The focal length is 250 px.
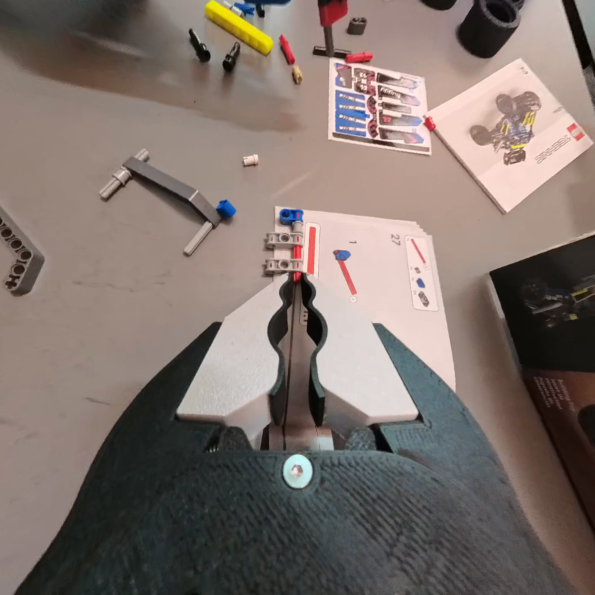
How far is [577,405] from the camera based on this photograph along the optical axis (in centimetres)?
14.2

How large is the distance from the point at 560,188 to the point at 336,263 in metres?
0.220

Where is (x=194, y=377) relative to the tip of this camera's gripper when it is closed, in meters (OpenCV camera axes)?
(-0.030, 0.038, -0.080)

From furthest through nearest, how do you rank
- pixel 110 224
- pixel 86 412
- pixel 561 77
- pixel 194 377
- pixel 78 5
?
pixel 561 77, pixel 78 5, pixel 110 224, pixel 86 412, pixel 194 377

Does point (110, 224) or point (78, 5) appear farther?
point (78, 5)

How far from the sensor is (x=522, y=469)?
0.157 m

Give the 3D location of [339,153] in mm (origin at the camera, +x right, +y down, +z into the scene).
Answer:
(31, -107, 186)

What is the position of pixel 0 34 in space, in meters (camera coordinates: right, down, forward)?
(-0.191, -0.169, 0.161)

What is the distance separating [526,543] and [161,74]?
274 mm

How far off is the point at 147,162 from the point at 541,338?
0.888 ft

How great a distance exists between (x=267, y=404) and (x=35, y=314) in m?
0.145

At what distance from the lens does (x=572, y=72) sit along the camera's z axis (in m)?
0.251

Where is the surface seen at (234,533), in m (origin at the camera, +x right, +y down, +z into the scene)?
(-0.011, 0.040, 0.042)

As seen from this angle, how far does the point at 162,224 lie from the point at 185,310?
56 mm

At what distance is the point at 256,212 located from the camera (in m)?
0.165

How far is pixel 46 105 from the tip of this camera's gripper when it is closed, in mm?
189

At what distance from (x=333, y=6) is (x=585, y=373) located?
0.230 meters

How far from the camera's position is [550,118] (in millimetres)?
222

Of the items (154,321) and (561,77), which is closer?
(154,321)

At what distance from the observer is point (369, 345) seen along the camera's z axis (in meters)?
0.084

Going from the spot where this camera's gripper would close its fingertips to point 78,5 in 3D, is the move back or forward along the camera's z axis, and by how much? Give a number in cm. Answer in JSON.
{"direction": "forward", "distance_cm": 2.2}

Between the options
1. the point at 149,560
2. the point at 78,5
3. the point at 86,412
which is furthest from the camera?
the point at 78,5

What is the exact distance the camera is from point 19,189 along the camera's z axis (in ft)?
0.470

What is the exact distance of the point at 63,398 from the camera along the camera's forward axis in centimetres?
12.6

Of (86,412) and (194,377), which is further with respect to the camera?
(86,412)

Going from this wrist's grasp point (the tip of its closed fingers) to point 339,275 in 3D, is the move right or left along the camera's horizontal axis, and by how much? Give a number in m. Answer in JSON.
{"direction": "right", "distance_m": 0.027}

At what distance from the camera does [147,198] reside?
0.155 meters
